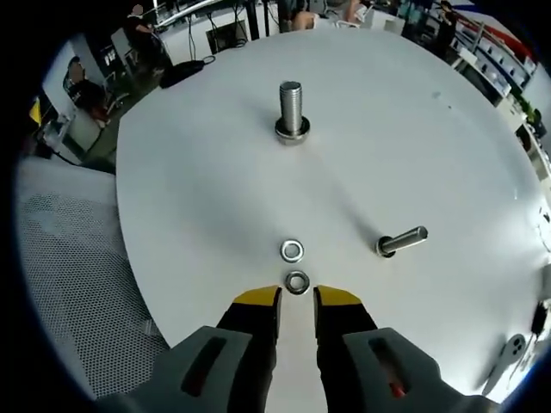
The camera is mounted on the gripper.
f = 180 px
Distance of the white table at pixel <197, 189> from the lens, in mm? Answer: 169
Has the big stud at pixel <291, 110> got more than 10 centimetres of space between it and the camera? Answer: yes
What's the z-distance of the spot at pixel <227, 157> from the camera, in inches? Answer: 7.1
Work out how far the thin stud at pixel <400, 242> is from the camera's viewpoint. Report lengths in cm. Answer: 10.5
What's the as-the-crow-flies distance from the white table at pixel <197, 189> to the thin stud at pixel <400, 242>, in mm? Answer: 185
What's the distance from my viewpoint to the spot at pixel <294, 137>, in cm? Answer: 17.0
